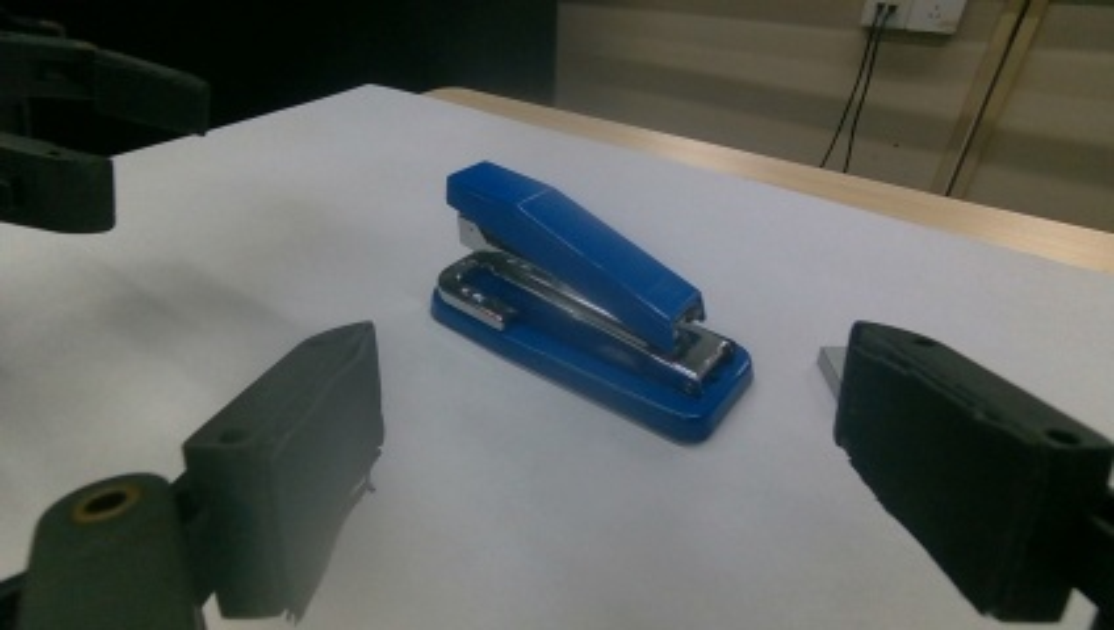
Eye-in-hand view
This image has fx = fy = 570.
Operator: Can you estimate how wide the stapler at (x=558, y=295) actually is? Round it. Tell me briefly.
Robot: For the stapler at (x=558, y=295), the width is 6 cm.
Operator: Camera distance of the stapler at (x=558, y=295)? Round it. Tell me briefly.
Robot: The depth of the stapler at (x=558, y=295) is 22 cm.
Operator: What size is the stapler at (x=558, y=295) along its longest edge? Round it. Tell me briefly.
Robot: Physically, the stapler at (x=558, y=295) is about 13 cm in length.
